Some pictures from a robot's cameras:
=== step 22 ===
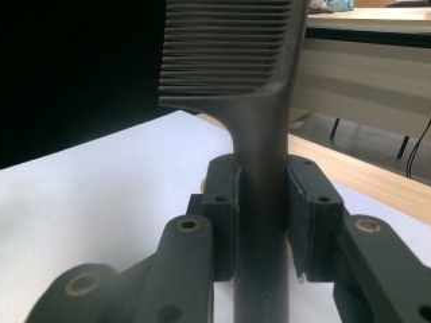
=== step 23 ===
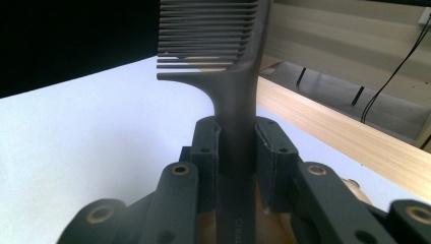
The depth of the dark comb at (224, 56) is eight centimetres.
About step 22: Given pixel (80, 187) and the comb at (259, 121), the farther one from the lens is pixel (80, 187).
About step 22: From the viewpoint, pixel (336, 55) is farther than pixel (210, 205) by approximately one hundred thirty-four centimetres.
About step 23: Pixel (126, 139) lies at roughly twenty-five centimetres from the camera.
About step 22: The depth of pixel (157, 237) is thirty-one centimetres.
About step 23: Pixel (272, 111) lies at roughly thirty-three centimetres from the camera.
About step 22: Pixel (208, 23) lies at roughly nine centimetres from the camera.
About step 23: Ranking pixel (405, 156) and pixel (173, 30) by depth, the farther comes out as pixel (405, 156).
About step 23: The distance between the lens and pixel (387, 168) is twenty-four centimetres.
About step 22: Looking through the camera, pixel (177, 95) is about nine centimetres away.
